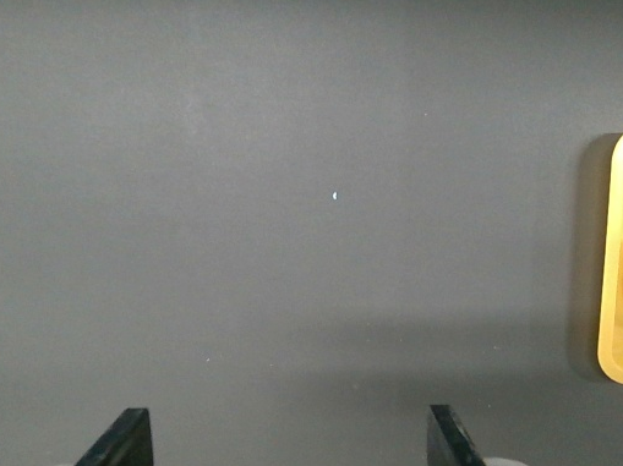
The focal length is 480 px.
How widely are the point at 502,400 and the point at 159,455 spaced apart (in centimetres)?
37.8

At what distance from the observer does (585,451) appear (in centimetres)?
49.9

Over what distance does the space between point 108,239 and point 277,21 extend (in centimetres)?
27.9

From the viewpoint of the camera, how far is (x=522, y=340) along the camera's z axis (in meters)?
0.493

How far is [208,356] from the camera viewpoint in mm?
500

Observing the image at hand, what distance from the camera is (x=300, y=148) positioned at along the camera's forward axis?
48.6cm

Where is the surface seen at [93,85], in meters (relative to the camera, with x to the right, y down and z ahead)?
(-0.218, -0.148, 0.486)

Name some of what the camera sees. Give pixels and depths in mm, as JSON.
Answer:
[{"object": "tray", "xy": [613, 267], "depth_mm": 458}]

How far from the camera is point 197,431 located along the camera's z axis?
50.4 centimetres

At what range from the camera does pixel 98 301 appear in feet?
1.634

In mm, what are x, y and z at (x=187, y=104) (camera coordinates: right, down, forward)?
(-124, -129, 485)

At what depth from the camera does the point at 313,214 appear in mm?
489

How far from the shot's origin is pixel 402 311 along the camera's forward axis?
49.4 cm

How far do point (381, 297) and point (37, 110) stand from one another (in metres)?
0.399

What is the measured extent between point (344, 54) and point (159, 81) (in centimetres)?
18.7
